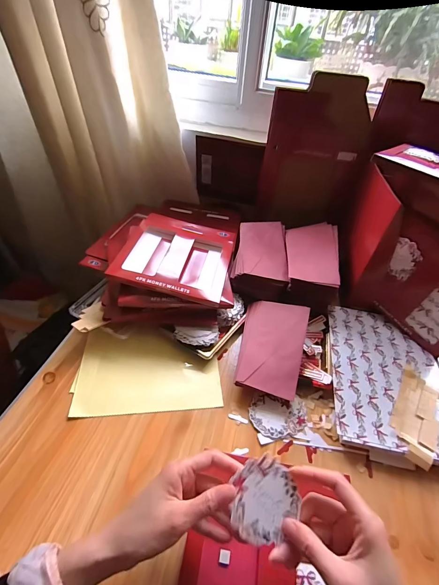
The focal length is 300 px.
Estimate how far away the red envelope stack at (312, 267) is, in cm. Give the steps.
Edge pixels: (313, 224), (317, 312)
Physical size: about 18.2 cm
Apparent size = sqrt((317 - 313)^2 + (312 - 224)^2) = 88 px
Distance = focal length * physical size / apparent size = 300 * 18.2 / 88 = 62.0 cm
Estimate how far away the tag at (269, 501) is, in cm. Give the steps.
Edge pixels: (265, 455), (265, 545)
Physical size: about 8.8 cm
Apparent size = 545 - 455 = 90 px
Distance = focal length * physical size / apparent size = 300 * 8.8 / 90 = 29.3 cm
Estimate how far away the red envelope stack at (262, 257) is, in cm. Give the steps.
Edge pixels: (259, 222), (259, 300)
Physical size: about 16.8 cm
Apparent size = 300 - 222 = 78 px
Distance = focal length * physical size / apparent size = 300 * 16.8 / 78 = 64.6 cm
